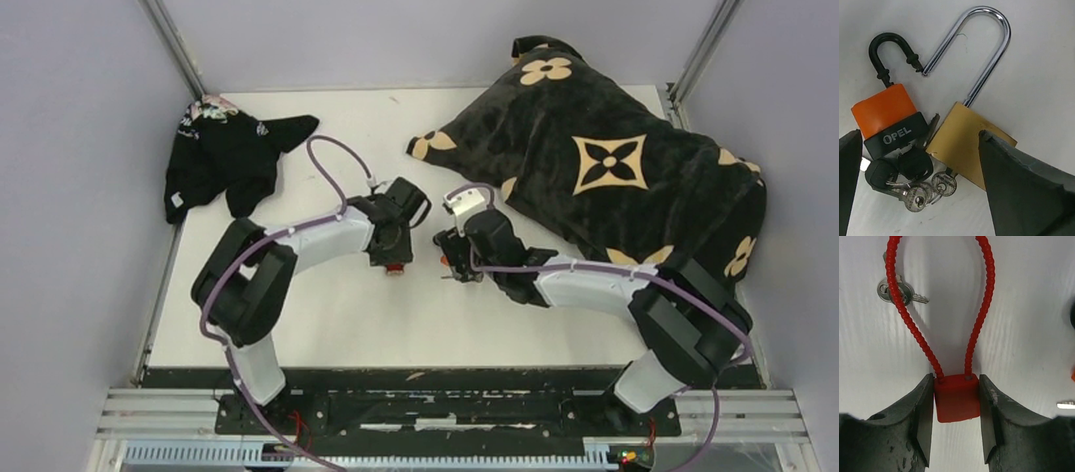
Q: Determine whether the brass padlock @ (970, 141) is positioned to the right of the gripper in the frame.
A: Yep
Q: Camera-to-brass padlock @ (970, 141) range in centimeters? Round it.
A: 19 cm
